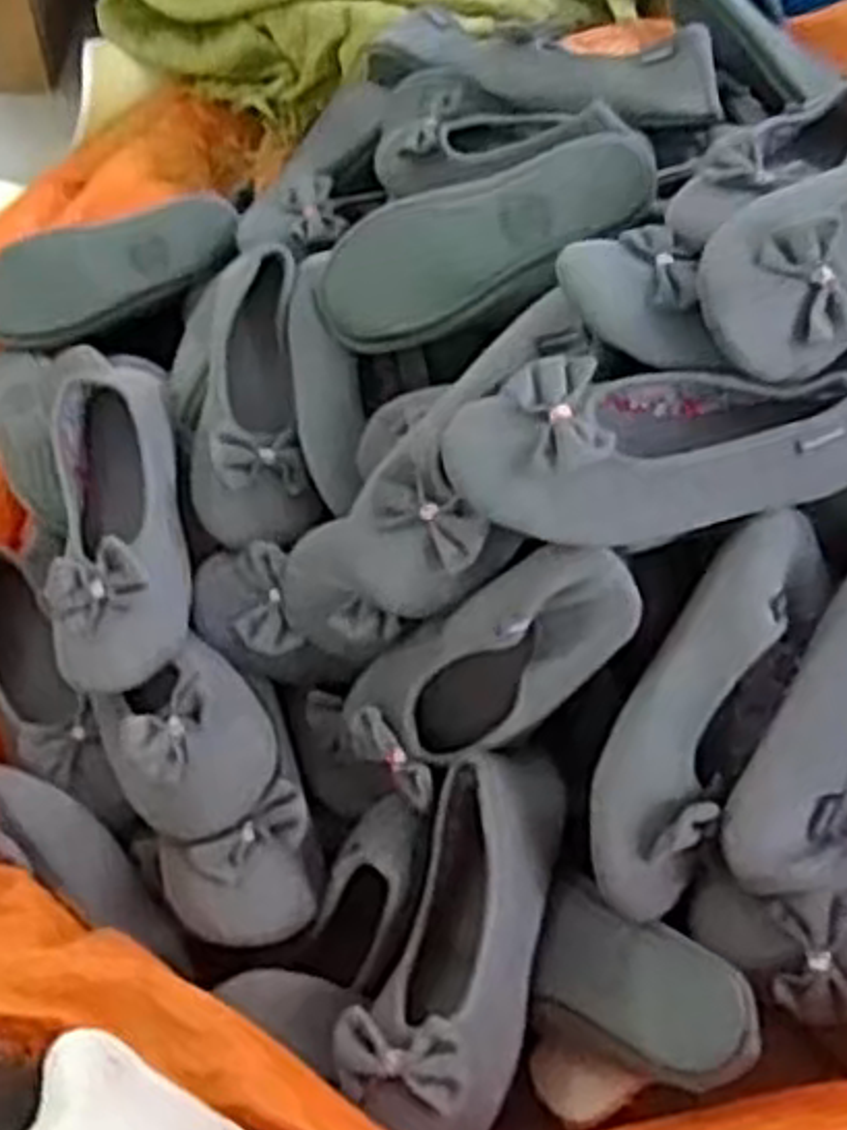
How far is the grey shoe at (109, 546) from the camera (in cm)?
86.4
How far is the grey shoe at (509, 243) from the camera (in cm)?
87.4
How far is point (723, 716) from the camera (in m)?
0.693
